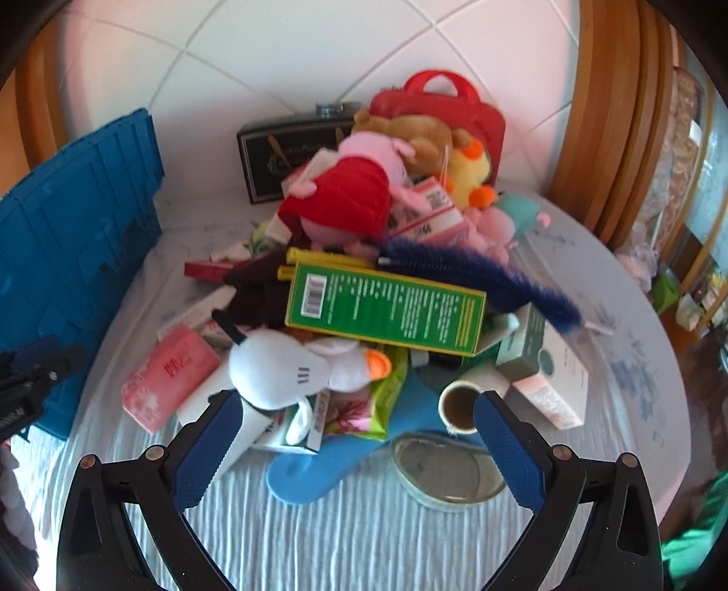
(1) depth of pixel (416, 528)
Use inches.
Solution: about 7.8 in
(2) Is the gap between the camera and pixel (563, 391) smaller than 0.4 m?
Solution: yes
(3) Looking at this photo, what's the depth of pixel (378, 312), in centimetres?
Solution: about 21.8 cm
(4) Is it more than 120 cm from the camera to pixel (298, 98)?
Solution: no
